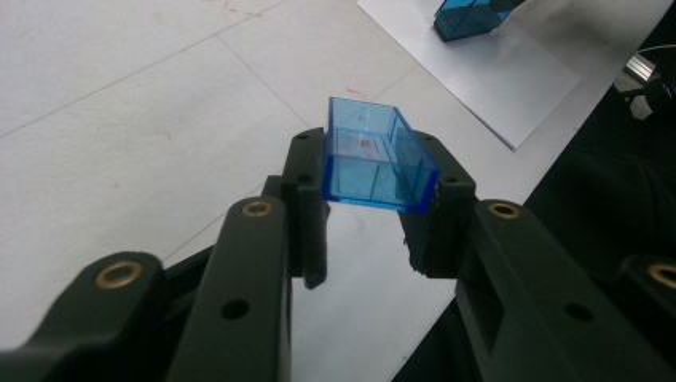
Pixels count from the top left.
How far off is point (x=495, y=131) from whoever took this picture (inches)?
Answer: Around 8.9 in.
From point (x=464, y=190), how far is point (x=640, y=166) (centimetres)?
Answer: Around 22.9 cm.
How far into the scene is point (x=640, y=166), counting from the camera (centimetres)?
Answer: Around 23.3 cm.
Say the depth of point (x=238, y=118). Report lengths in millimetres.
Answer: Around 187 mm.
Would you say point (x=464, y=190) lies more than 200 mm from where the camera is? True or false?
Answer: False.
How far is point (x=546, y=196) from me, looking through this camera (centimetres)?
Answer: Around 22.2 cm.
